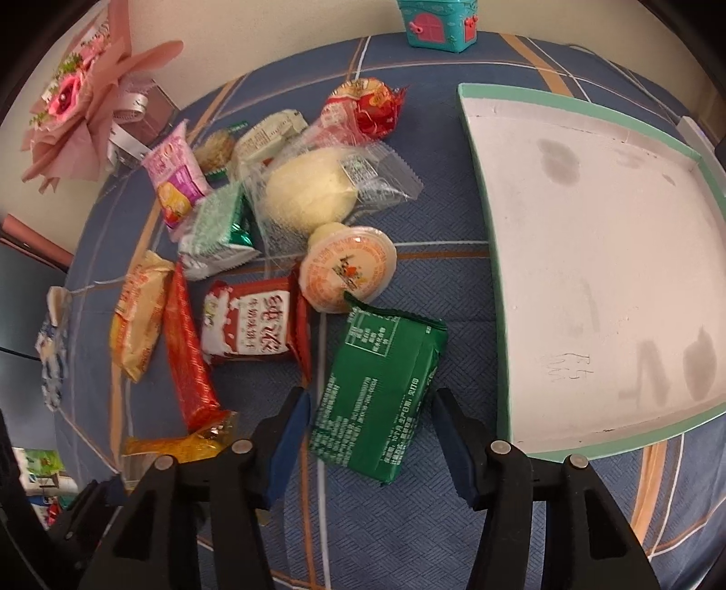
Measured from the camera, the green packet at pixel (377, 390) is 0.11 m away.
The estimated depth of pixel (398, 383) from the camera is 0.11 m.
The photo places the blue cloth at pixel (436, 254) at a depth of 0.14 m.
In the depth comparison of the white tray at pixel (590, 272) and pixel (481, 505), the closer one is pixel (481, 505).
